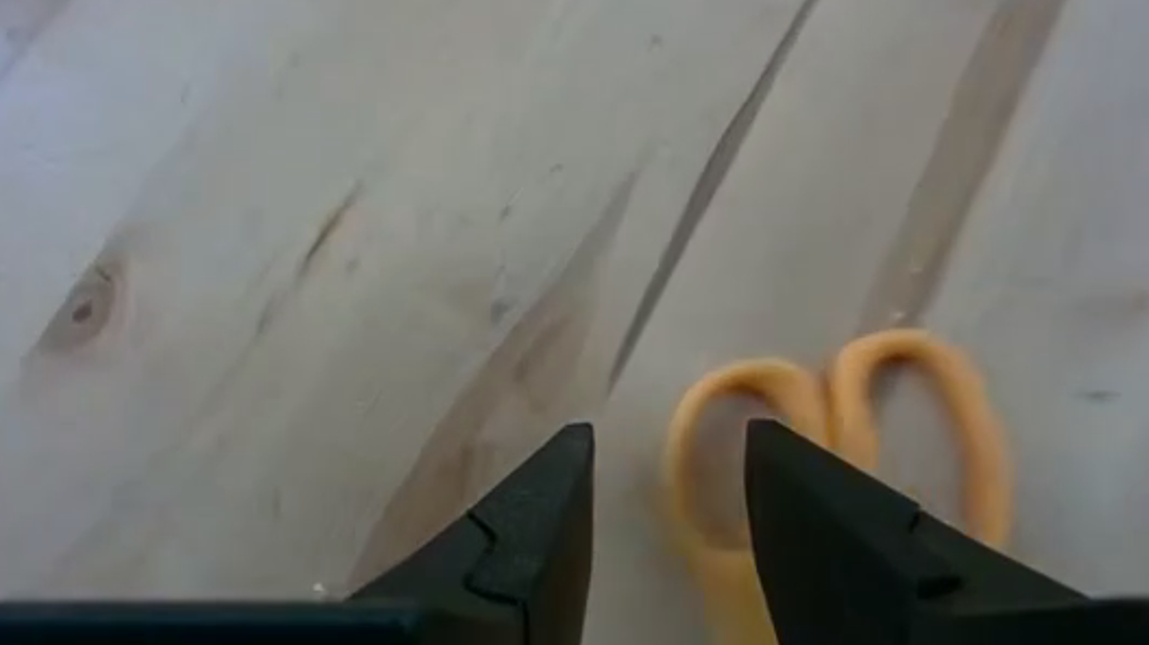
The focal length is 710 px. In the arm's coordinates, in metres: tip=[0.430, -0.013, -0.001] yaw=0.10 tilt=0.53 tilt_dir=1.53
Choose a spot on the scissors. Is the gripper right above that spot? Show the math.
Scissors: at (825, 406)
Where the gripper would land: (663, 450)
Gap right in the image ≈ 0.028 m
Gap up in the image ≈ 0.007 m
Image right, in the arm's axes = (cos(yaw), sin(yaw)) = (cos(0.10), sin(0.10)) = (0.995, 0.100)
Image up, in the arm's axes = (-sin(yaw), cos(yaw)) = (-0.100, 0.995)
Move = gap right × image right + gap up × image up = 0.028 × (0.995, 0.100) + 0.007 × (-0.100, 0.995) = (0.027, 0.010) m
Goal = tip + move = (0.430, -0.013) + (0.027, 0.010) = (0.457, -0.003) m
Length of the move = √(0.027² + 0.010²) = 0.029 m
Lined up (within 0.02 m)? 0.029 ≥ 0.02, so no
